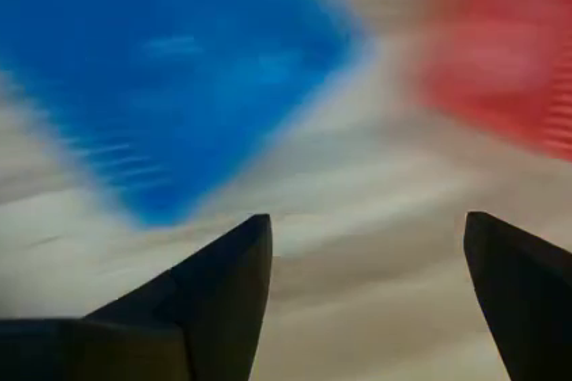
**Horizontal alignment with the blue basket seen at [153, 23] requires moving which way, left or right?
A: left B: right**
A

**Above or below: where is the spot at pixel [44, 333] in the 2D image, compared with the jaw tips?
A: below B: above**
A

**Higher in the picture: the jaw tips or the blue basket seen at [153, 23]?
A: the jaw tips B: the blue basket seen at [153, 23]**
B

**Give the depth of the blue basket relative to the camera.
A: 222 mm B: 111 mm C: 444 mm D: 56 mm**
A

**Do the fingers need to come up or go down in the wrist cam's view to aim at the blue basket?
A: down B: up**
B

